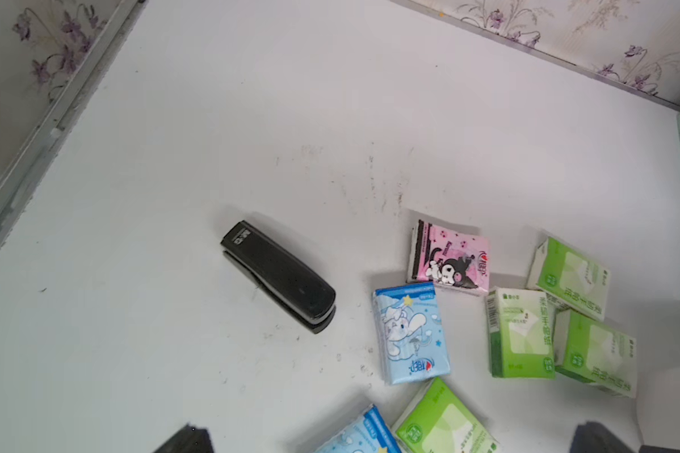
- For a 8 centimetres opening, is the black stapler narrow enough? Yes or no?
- Yes
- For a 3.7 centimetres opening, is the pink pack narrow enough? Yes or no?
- No
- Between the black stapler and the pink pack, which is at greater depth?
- The pink pack
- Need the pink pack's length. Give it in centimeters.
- Around 7.3 centimetres
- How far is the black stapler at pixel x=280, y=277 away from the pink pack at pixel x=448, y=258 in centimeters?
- Around 14.7 centimetres
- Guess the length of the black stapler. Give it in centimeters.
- Around 10.6 centimetres
